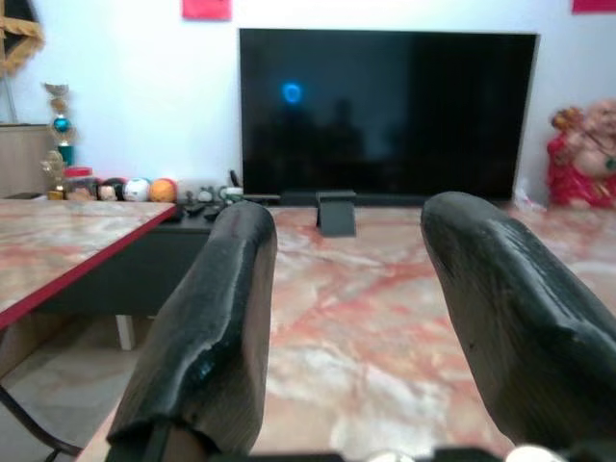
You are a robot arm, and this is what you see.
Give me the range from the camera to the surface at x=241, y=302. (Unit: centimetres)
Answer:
Roughly 6.2 cm.
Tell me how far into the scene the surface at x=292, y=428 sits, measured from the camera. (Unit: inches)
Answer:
Approximately 10.2 in.
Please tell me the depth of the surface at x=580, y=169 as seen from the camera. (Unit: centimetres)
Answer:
Maybe 131.6 cm.
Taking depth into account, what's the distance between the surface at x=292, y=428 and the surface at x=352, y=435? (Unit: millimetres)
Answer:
roughly 41 mm
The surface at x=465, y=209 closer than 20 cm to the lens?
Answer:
yes
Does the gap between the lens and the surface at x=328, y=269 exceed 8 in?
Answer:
yes
